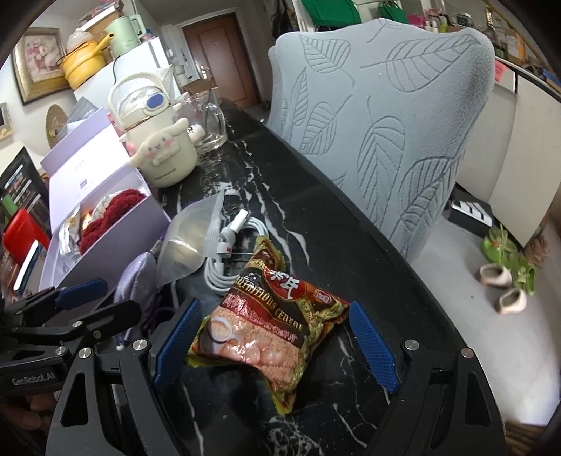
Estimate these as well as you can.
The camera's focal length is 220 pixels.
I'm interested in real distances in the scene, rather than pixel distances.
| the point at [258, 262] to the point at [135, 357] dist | 8.4 centimetres |
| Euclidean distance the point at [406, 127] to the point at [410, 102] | 3.2 centimetres |
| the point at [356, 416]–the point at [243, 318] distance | 9.0 centimetres |
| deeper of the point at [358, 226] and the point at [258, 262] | the point at [358, 226] |
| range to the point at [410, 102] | 17.6 centimetres |
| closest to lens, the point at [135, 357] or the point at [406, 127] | the point at [135, 357] |
